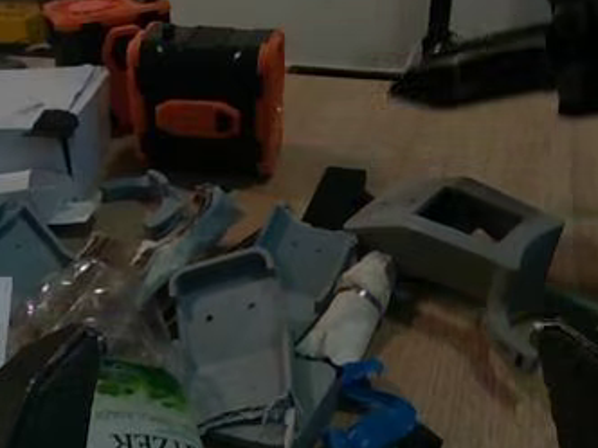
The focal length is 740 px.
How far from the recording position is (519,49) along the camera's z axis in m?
0.317

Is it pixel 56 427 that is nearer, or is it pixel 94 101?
pixel 56 427

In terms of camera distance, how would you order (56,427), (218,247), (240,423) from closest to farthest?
(56,427) → (240,423) → (218,247)

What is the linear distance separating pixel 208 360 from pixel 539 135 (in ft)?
1.005

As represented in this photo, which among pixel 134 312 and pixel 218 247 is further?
pixel 218 247

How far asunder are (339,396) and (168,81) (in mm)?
237

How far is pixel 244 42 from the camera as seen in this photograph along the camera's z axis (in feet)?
1.429

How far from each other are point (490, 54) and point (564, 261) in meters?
0.111

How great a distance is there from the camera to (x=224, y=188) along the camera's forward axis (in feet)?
1.456

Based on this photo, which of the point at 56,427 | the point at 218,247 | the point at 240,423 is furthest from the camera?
the point at 218,247

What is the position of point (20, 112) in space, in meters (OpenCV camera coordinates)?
(-0.162, -0.065, 0.426)

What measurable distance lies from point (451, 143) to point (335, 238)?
6.24 inches

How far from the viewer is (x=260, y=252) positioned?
1.032ft

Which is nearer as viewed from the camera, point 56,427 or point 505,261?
point 56,427

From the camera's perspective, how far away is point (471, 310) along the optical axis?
333 mm

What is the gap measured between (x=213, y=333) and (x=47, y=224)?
0.535 ft

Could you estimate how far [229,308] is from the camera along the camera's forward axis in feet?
0.991

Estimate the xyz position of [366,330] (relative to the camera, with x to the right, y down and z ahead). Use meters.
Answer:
(0.028, 0.044, 0.309)

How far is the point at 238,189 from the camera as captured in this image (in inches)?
17.39

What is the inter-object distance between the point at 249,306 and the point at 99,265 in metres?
0.064

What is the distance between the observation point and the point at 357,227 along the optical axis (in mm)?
358

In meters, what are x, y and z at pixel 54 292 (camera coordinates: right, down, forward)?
(-0.093, 0.026, 0.278)

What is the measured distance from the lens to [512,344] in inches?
11.88
